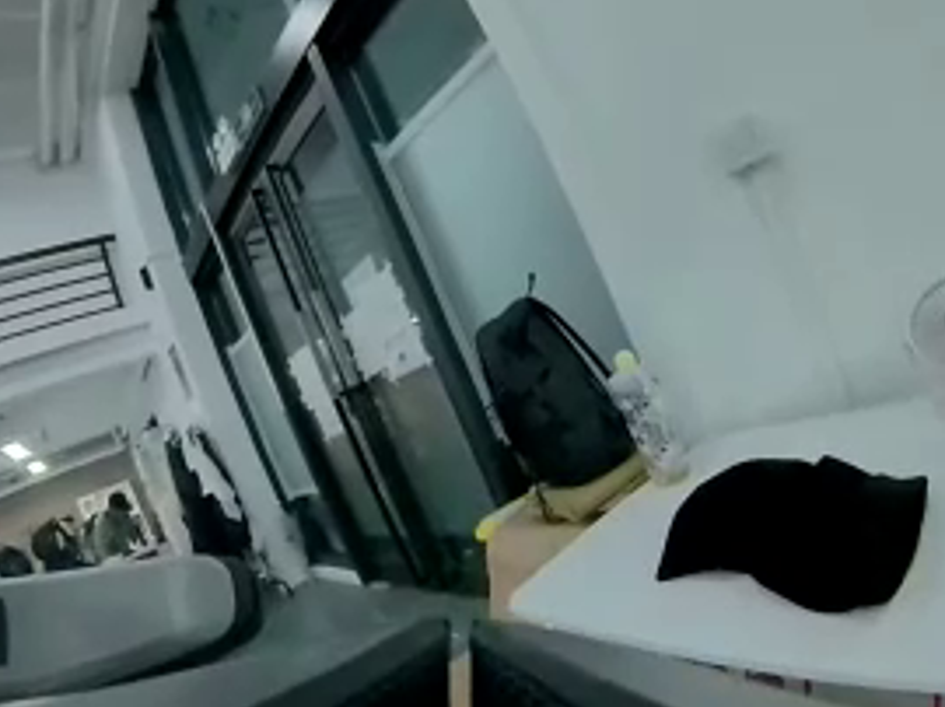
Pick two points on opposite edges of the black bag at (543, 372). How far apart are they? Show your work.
Physical size ≈ 40.8 cm
Edge pixels: (517, 303), (585, 482)
Size in the image = sqrt((585 - 517)^2 + (482 - 303)^2) = 191 px
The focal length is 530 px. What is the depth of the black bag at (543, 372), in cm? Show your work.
Distance = focal length * physical size / size in the image = 530 * 40.8 / 191 = 113.2 cm
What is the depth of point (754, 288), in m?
0.918
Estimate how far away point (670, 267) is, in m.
1.024
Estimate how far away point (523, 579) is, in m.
1.107
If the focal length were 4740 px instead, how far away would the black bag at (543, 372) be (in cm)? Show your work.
Distance = focal length * physical size / size in the image = 4740 * 40.8 / 191 = 1012.5 cm
